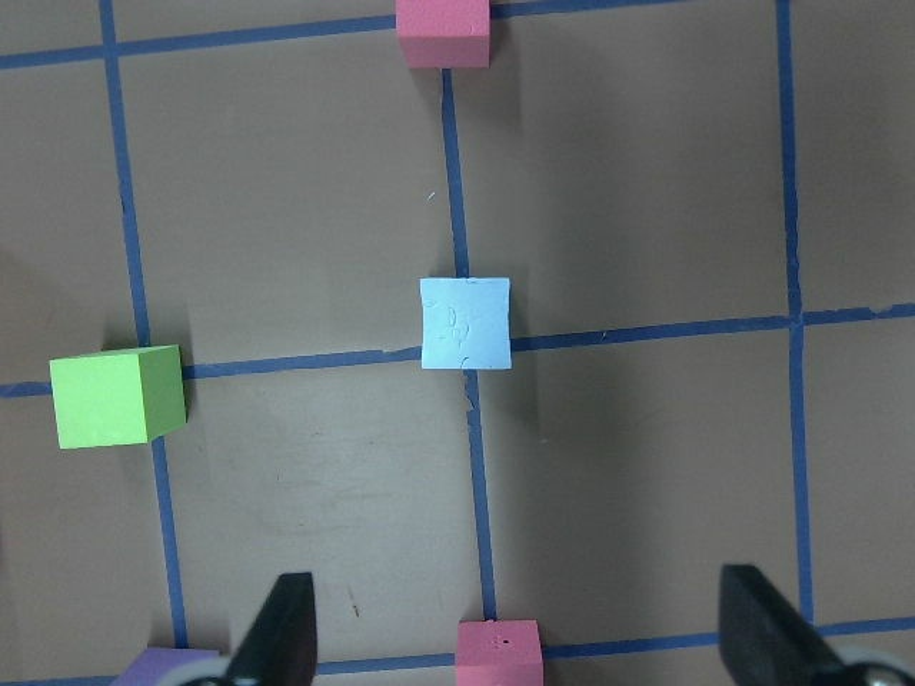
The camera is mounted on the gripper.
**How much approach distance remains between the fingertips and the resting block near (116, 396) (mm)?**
276 millimeters

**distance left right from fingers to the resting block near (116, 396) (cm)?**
left: 24.2 centimeters

